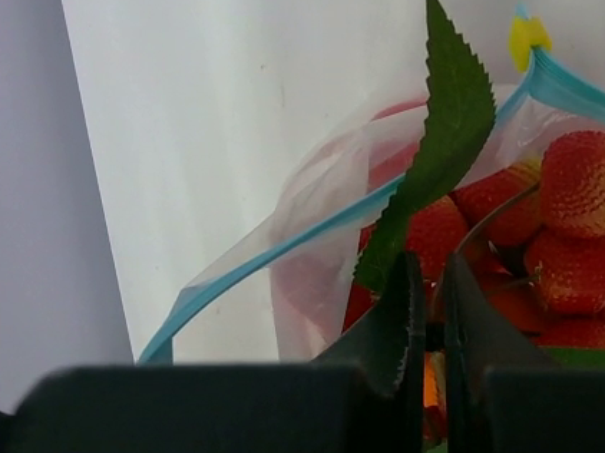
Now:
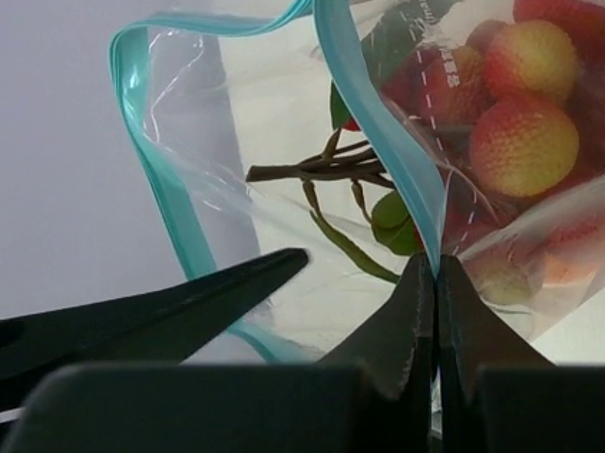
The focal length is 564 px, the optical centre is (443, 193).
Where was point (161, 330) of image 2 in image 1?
moved
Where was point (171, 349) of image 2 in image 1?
moved
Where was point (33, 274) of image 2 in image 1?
out of view
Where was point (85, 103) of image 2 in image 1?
out of view
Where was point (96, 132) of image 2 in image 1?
out of view
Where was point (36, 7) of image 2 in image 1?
out of view
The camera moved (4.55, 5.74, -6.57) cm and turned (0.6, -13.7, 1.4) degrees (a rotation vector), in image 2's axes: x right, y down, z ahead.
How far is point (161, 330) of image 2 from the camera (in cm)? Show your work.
Match in image 1: it moved, so can't triangulate
Depth ≈ 16.0 cm
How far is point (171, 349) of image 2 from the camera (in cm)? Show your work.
Match in image 1: it moved, so can't triangulate
Depth ≈ 17.2 cm
